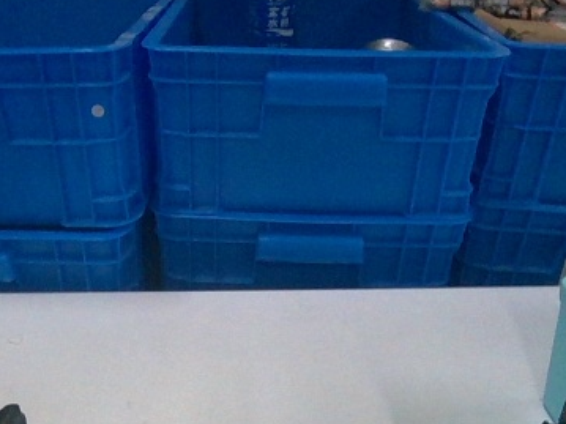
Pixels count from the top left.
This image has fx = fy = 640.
**Question:** Which of pixel [8, 357] or pixel [335, 159] is the shorter distance from the camera?
**Answer:** pixel [8, 357]

**Question:** Which of pixel [391, 13] or pixel [454, 63] is the shorter distance from the camera?
**Answer:** pixel [454, 63]

**Question:** Range to pixel [44, 317]? Report lengths in m. Number only.
**Answer:** 0.537

